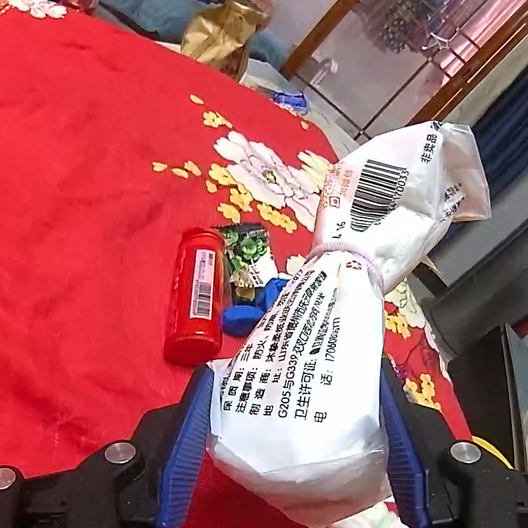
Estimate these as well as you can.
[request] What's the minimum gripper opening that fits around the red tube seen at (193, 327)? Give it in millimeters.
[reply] Around 31 mm across.
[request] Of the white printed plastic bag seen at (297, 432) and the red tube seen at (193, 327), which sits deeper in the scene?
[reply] The red tube is farther.
